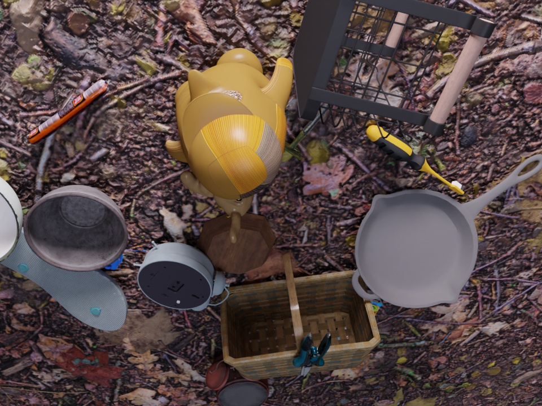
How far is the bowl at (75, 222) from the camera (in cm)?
76.7
